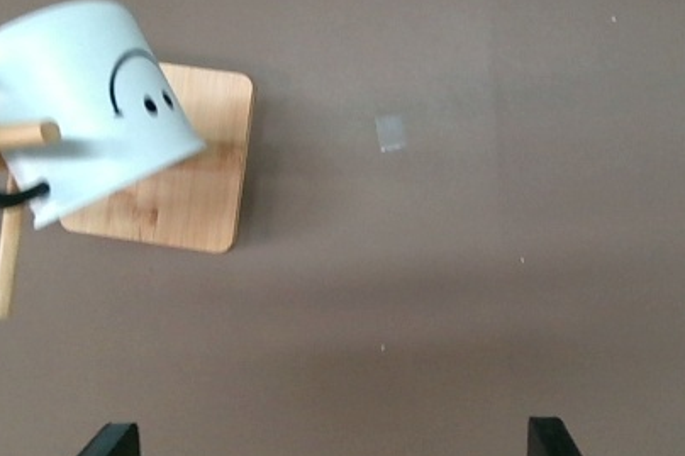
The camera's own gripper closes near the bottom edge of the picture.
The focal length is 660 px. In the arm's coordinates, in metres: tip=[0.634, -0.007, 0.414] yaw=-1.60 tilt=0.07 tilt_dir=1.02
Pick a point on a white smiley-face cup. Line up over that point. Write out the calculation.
White smiley-face cup: pixel (80, 97)
Where the gripper would land: (399, 232)
Error right in the image ~ -0.136 m
Error up in the image ~ 0.099 m
Image right, in the arm's axes = (cos(yaw), sin(yaw)) = (cos(-1.60), sin(-1.60)) = (-0.029, -1.000)
Image up, in the arm's axes = (-sin(yaw), cos(yaw)) = (1.000, -0.029)
Move = error right * image right + error up * image up = -0.136 * (-0.029, -1.000) + 0.099 * (1.000, -0.029) = (0.103, 0.133) m
New position = tip + move = (0.634, -0.007) + (0.103, 0.133) = (0.737, 0.126) m
Distance to move = sqrt(0.103**2 + 0.133**2) = 0.168 m
Already lined up (within 0.02 m)? 0.168 >= 0.02, so no
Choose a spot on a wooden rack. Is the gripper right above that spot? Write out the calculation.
Wooden rack: pixel (189, 199)
Where the gripper would land: (399, 232)
Error right in the image ~ -0.183 m
Error up in the image ~ 0.033 m
Image right, in the arm's axes = (cos(yaw), sin(yaw)) = (cos(-1.60), sin(-1.60)) = (-0.029, -1.000)
Image up, in the arm's axes = (-sin(yaw), cos(yaw)) = (1.000, -0.029)
Move = error right * image right + error up * image up = -0.183 * (-0.029, -1.000) + 0.033 * (1.000, -0.029) = (0.038, 0.182) m
New position = tip + move = (0.634, -0.007) + (0.038, 0.182) = (0.672, 0.175) m
Distance to move = sqrt(0.038**2 + 0.182**2) = 0.186 m
Lined up (within 0.02 m)? 0.186 >= 0.02, so no
